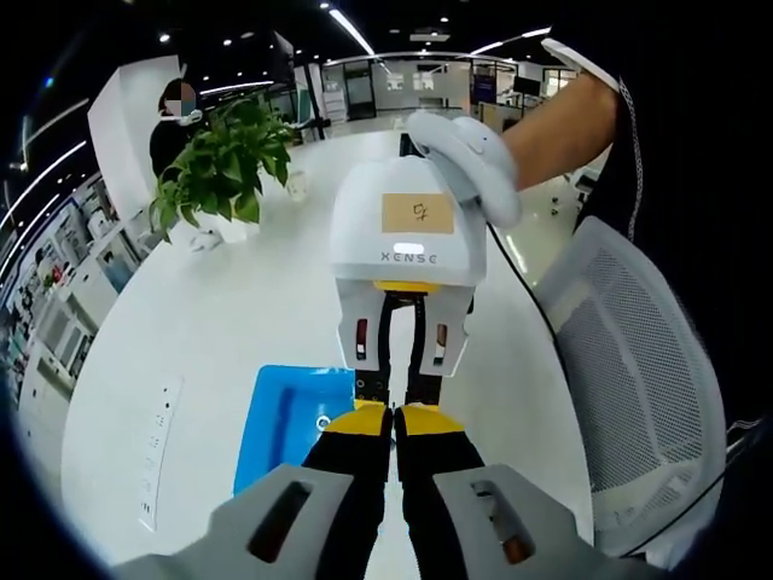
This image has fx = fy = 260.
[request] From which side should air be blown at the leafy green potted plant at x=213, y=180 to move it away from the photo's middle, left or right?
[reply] right
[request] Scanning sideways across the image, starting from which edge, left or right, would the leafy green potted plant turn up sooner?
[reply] left
